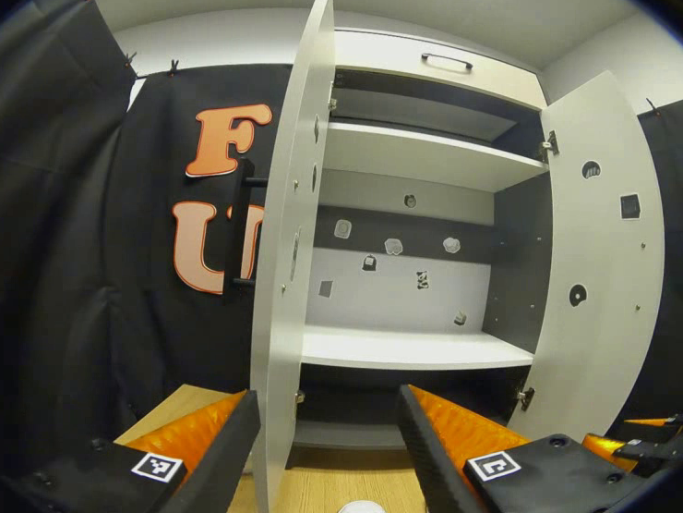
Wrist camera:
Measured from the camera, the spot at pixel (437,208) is 0.769 m away.
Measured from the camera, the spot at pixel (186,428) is 0.094 m away.
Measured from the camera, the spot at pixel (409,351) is 0.511 m away.
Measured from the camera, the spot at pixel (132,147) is 0.821 m away.
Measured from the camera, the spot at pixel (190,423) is 0.098 m away.
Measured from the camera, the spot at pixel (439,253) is 0.765 m away.
